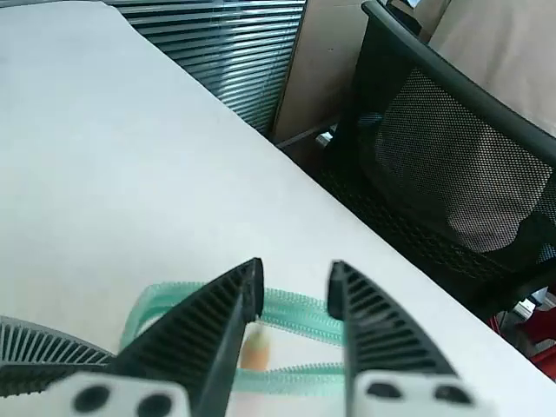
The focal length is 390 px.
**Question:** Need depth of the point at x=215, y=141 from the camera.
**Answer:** 21.5 inches.

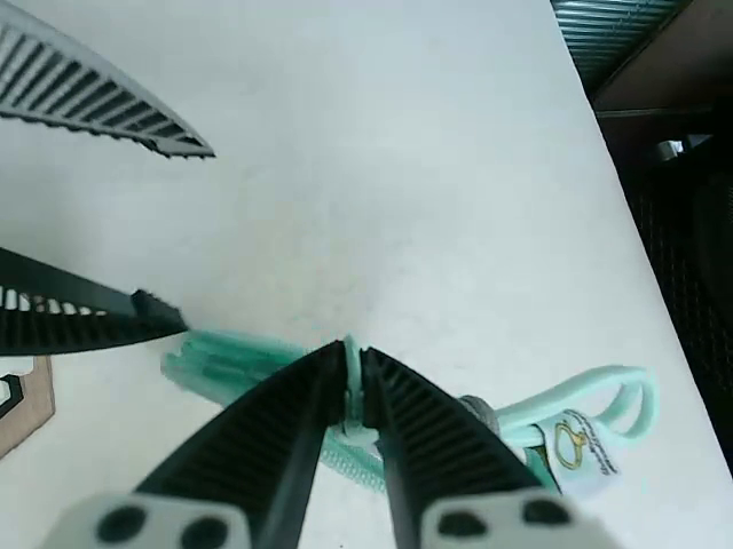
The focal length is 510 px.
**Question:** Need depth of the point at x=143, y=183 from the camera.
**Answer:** 14.1 inches.

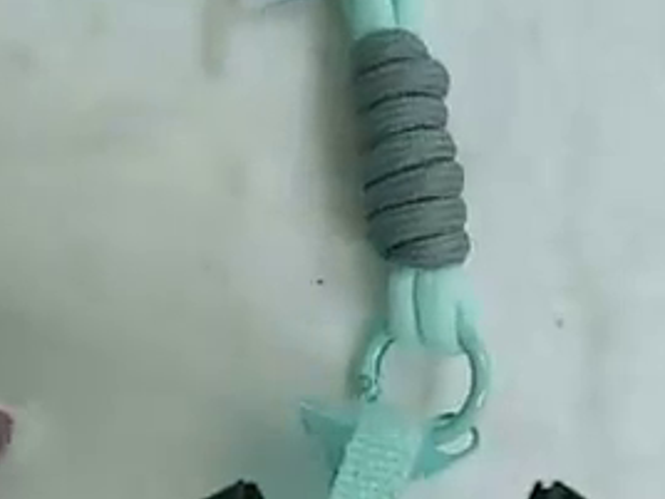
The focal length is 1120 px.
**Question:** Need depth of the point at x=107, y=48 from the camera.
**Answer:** 8.2 inches.

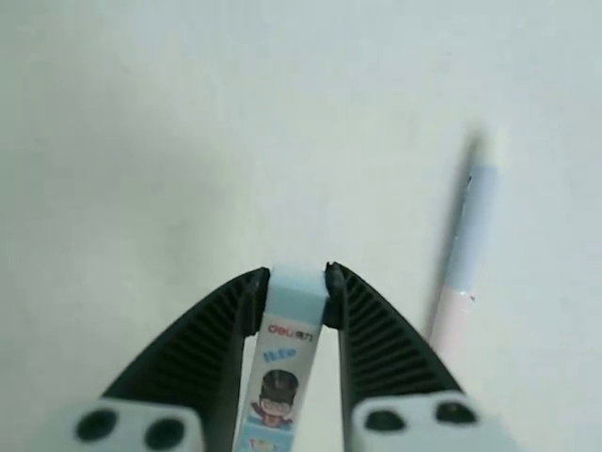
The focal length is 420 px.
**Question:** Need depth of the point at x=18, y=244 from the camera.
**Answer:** 8.0 inches.

